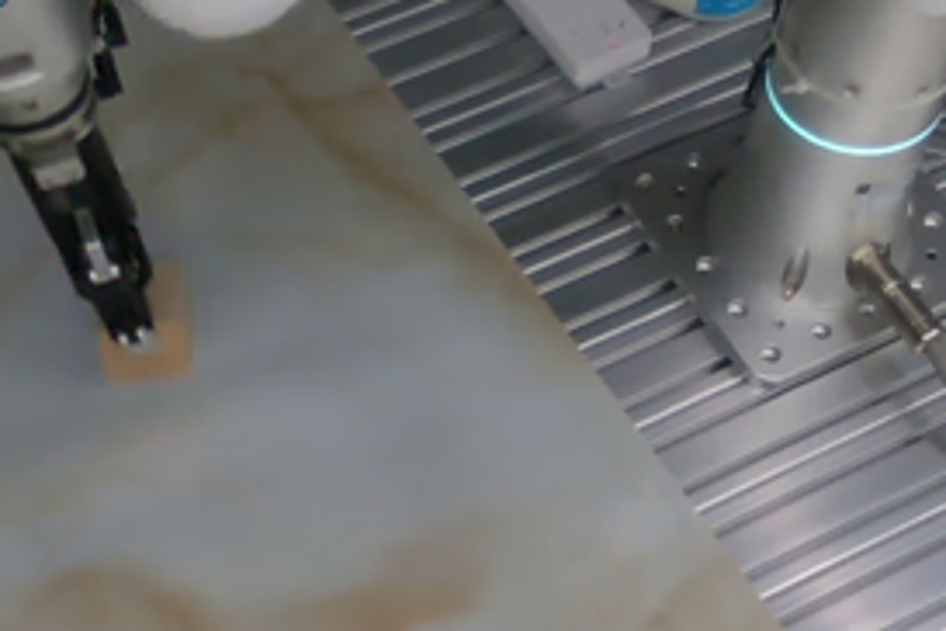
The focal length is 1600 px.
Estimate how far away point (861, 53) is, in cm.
100.8
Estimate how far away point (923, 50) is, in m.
1.004
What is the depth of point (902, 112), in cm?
105.4
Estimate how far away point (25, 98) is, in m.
0.854
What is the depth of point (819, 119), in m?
1.067
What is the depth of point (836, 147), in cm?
108.2
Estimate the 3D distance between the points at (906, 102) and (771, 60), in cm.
9.6
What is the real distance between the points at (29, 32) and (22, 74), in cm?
2.5
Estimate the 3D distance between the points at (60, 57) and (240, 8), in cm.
16.7
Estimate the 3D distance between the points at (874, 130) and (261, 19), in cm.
49.4
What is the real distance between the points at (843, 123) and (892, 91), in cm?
4.0
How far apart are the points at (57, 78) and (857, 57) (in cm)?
49.7
